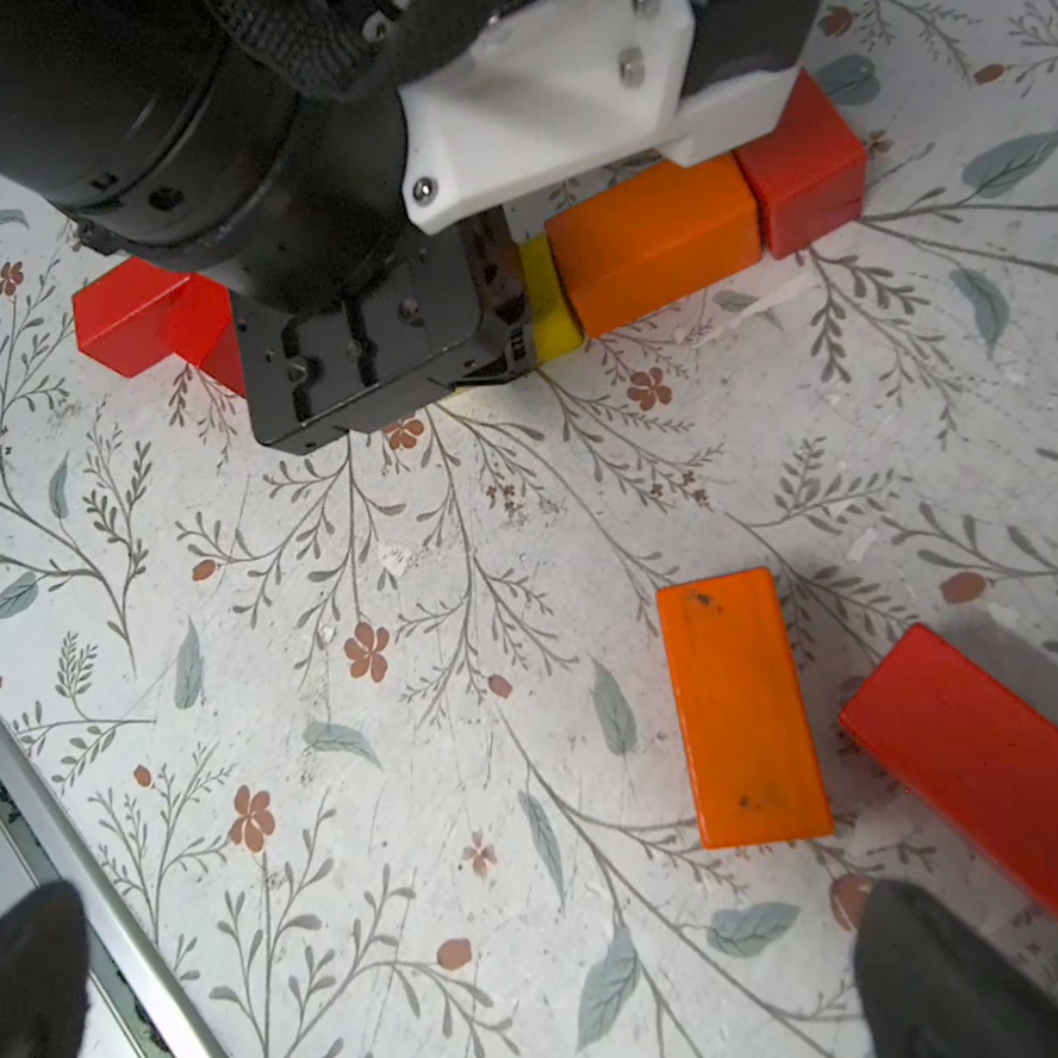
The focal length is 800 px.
Query: Please check if the orange block near (754, 769)'s width goes beyond 7 cm.
Result: Nope
